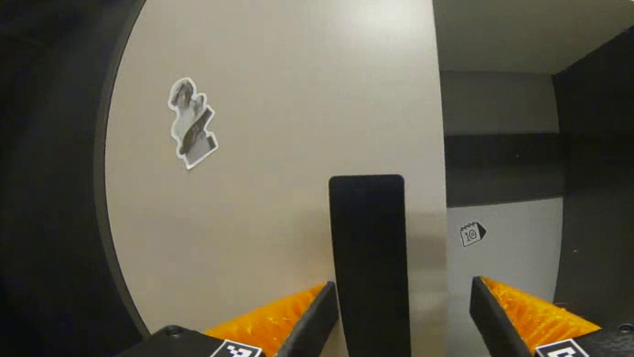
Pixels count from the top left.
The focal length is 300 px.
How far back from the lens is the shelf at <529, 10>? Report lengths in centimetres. 18.1
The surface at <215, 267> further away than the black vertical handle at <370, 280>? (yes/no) yes
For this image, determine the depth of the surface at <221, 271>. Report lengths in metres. 0.173
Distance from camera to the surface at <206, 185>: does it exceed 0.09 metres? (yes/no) yes
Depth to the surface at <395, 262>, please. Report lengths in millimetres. 112
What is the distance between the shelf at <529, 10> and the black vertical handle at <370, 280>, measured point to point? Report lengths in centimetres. 29.8
